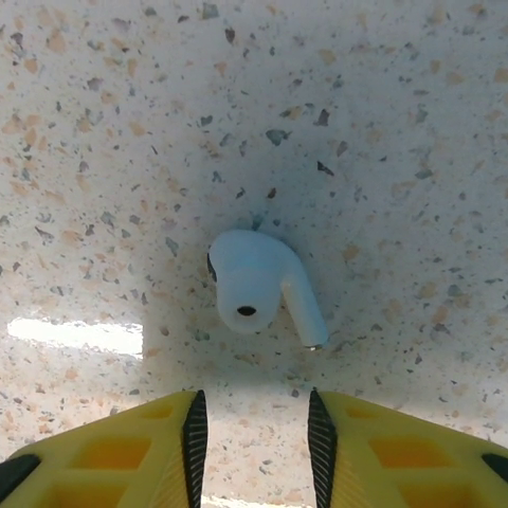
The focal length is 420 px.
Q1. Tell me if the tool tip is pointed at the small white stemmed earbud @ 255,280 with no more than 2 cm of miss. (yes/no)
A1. No.

